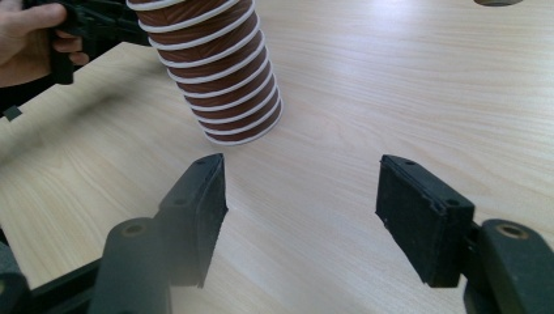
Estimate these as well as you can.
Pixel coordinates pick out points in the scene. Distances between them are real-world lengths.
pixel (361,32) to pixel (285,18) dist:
13 cm
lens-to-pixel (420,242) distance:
8 cm
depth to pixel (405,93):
26 cm
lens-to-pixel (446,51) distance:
29 cm
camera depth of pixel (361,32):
35 cm
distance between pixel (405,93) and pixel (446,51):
8 cm
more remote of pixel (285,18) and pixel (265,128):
pixel (285,18)
